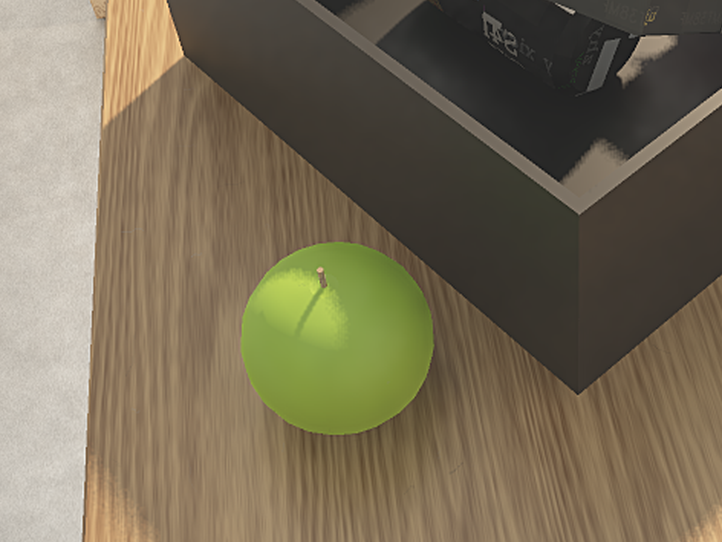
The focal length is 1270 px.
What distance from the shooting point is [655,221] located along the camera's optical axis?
48.5 centimetres

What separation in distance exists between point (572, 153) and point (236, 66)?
0.568 ft

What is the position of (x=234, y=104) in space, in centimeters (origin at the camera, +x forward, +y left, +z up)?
(66.8, 6.6, 8.7)

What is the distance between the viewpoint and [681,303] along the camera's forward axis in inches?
21.74

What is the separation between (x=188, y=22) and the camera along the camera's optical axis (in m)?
0.66

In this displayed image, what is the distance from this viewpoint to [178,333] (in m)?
0.58

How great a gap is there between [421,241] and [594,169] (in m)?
0.10

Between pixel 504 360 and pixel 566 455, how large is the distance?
0.173 feet

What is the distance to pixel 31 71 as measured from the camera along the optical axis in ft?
6.58

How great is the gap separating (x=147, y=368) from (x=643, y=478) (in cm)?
22.1

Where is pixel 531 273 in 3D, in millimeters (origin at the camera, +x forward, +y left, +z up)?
(501, -67, -1)

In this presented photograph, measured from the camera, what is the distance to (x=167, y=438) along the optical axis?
55.0 cm

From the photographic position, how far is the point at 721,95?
1.530 feet

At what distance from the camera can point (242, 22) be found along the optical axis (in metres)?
0.59

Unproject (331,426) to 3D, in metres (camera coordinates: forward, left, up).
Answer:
(0.504, 0.012, -0.061)

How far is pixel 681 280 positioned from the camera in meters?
0.54

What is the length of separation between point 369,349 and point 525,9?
0.21 meters

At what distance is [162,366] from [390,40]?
22.2 centimetres
